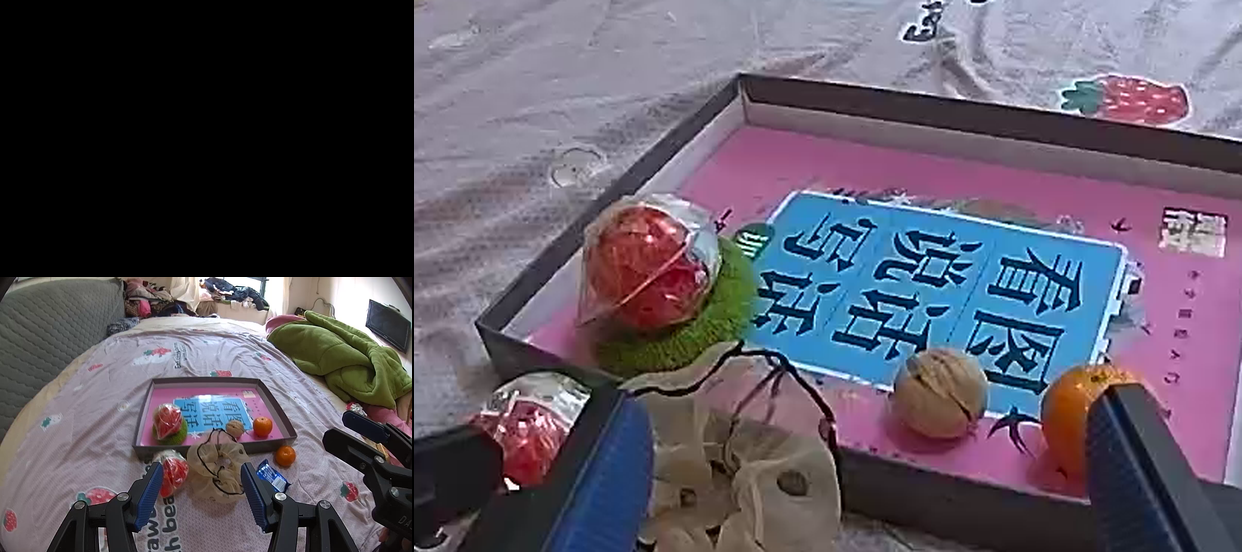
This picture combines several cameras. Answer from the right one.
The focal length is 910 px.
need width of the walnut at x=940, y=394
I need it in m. 0.032 meters
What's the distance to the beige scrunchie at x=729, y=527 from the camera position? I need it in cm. 23.5 centimeters
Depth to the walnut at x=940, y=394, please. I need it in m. 0.302 meters
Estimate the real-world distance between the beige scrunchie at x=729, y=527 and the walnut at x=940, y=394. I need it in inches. 3.7 inches
